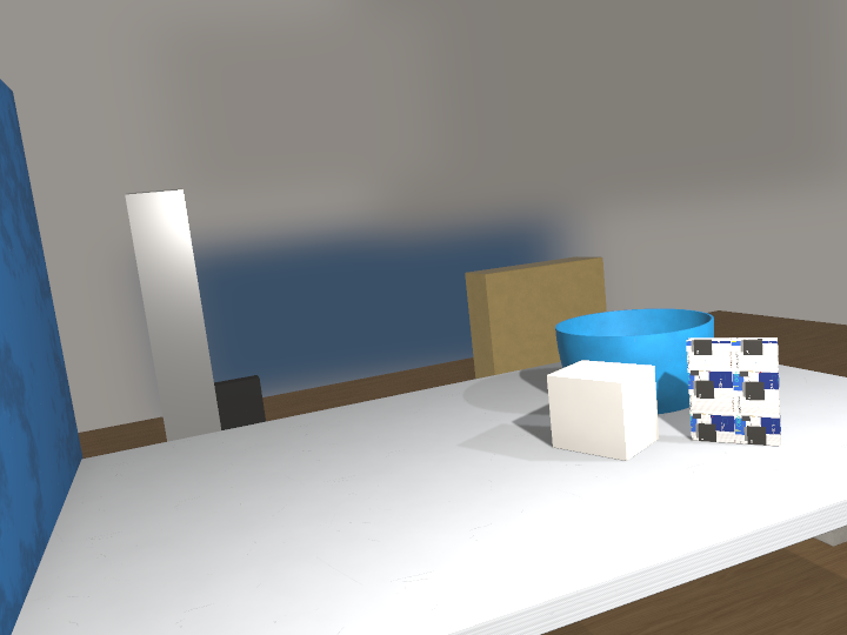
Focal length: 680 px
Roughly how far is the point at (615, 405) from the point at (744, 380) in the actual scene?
Approx. 15.1cm

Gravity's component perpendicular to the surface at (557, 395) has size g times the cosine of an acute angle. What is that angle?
Approx. 90 deg

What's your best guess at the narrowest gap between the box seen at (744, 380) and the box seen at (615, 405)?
Approx. 3.8cm

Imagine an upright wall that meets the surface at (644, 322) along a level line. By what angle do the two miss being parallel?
Approx. 3 deg

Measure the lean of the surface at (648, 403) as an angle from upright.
Approx. 0 deg

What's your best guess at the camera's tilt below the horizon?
Approx. 8 deg

